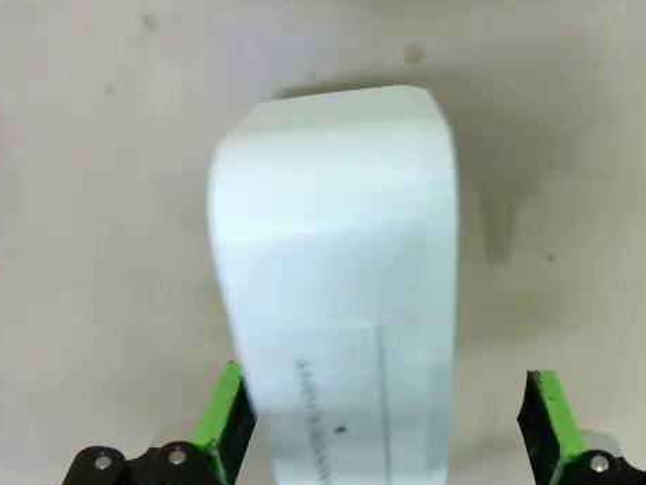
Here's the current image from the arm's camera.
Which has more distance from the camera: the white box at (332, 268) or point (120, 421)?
Looks like point (120, 421).
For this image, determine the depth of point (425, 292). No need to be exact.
0.10m or so.
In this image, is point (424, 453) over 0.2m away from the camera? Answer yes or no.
no
